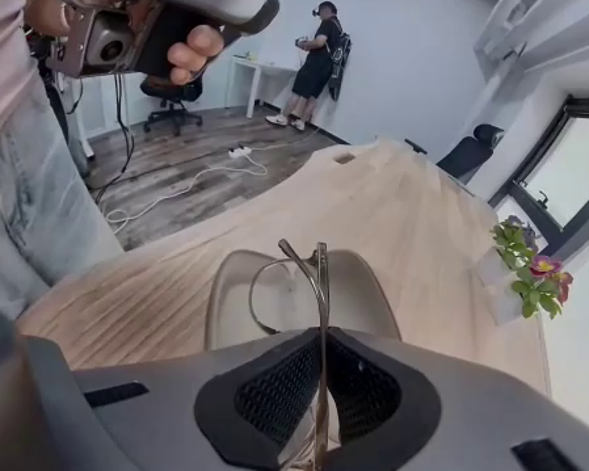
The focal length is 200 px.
In terms of distance to the camera, between the spot at pixel column 194, row 215 and the spot at pixel column 382, row 75 the larger belongs to the spot at pixel column 382, row 75.
Checking the spot at pixel column 466, row 244 against the spot at pixel column 315, row 68, the farther from the camera turns out to be the spot at pixel column 315, row 68.
A straight line from the spot at pixel column 179, row 126 to the spot at pixel column 371, row 99 would be 2.35 m long.
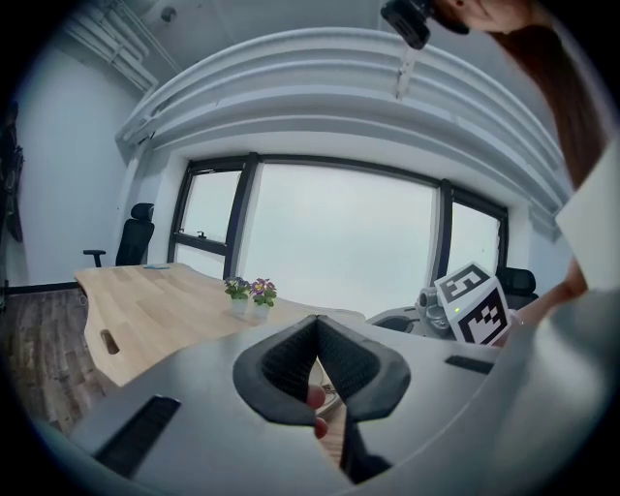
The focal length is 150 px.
In terms of distance to the camera, between the flower pot at column 262, row 311 and the spot at pixel column 375, row 320 the larger belongs to the flower pot at column 262, row 311.
Checking the spot at pixel column 414, row 165 against the spot at pixel column 211, row 251, the farther from the camera turns out to be the spot at pixel column 211, row 251.
A straight line from the spot at pixel column 375, row 320 to the flower pot at column 262, row 311 would be 0.45 m long.
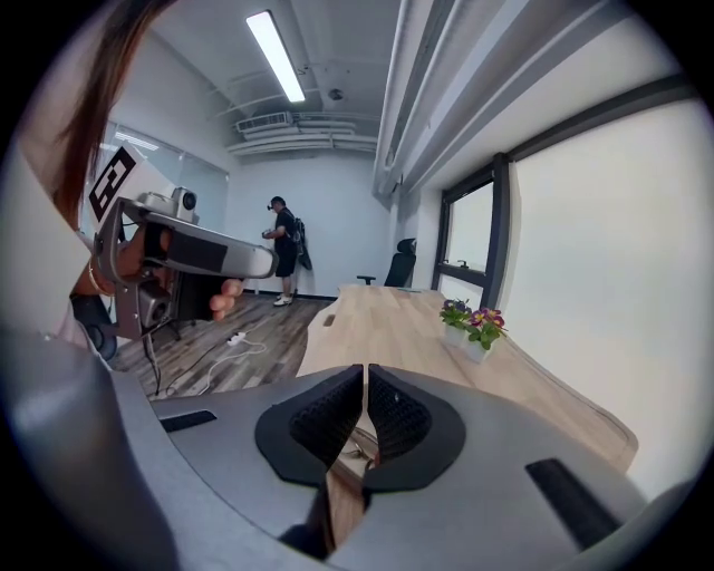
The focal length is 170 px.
In terms of distance to the camera, between the spot at pixel column 409, row 268 and the person at column 286, row 252 the larger belongs to the person at column 286, row 252.
Checking the spot at pixel column 251, row 219 against the spot at pixel column 408, row 196, the farther from the camera turns out to be the spot at pixel column 251, row 219.
A straight line from the person at column 286, row 252 to the spot at pixel column 324, row 146 would be 1.85 m long.
